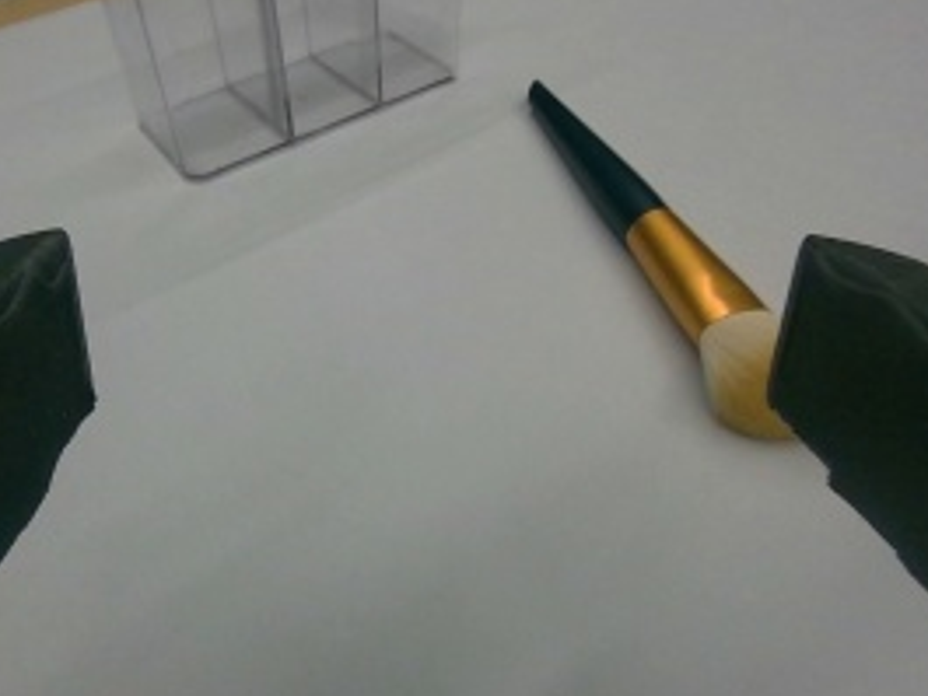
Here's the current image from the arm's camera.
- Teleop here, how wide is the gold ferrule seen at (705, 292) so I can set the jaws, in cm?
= 1.9
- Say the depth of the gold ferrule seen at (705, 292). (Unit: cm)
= 21.1
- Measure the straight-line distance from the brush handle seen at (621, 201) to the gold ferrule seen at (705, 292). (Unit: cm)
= 4.6
